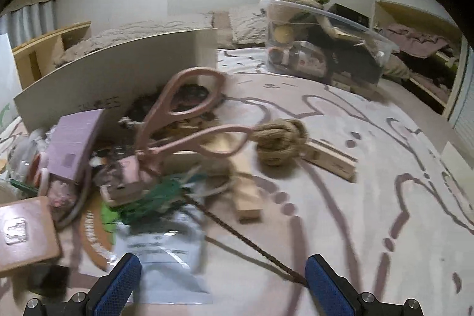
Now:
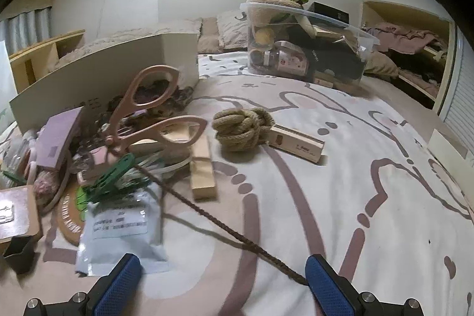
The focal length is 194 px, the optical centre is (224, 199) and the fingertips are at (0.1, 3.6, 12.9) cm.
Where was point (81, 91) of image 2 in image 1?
[97, 87]
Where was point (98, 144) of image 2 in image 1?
[125, 153]
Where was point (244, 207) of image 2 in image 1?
[291, 231]
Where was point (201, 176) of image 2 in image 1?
[246, 195]
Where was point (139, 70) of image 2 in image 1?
[175, 72]
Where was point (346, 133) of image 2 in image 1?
[371, 146]
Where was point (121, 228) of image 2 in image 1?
[159, 254]
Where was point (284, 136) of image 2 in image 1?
[321, 152]
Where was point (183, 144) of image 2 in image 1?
[224, 157]
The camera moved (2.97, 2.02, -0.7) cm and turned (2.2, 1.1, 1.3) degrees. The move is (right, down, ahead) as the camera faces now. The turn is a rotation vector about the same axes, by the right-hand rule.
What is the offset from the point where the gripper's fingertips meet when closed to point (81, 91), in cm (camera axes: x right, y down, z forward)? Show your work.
Same point in image 1: (97, 87)
Lens distortion: too large to triangulate
Estimated depth ≈ 15.8 cm
Right of the camera ≈ -17.1 cm
Down from the camera ≈ -13.0 cm
From the fingertips = (right, down, depth) - fingertips = (-17.1, -13.0, 15.8) - (0.1, 3.6, 12.9) = (-17.2, -16.6, 2.9) cm
Would the fingertips close on that exact spot? no
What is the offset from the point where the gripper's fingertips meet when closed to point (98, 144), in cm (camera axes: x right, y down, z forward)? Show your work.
Same point in image 1: (125, 153)
Lens distortion: too large to triangulate
Estimated depth ≈ 13.8 cm
Right of the camera ≈ -11.0 cm
Down from the camera ≈ -4.8 cm
From the fingertips = (right, down, depth) - fingertips = (-11.0, -4.8, 13.8) - (0.1, 3.6, 12.9) = (-11.1, -8.4, 0.9) cm
Would the fingertips close on that exact spot? no
